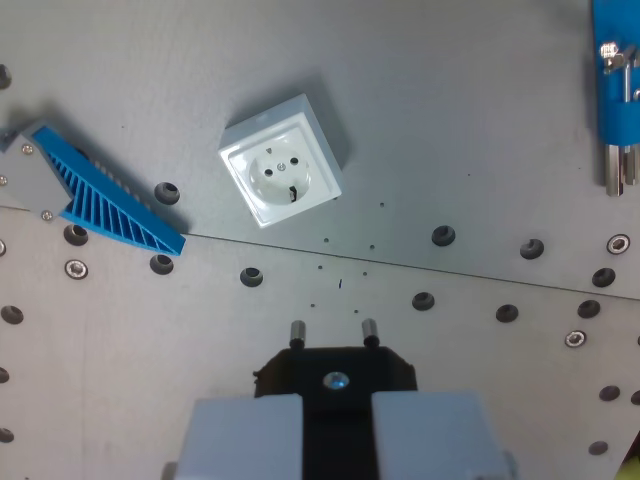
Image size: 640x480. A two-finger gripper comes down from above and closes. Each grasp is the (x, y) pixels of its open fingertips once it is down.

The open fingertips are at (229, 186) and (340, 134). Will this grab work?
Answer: Yes

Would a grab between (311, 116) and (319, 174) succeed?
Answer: No

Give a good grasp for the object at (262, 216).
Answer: [[228, 182], [339, 134]]

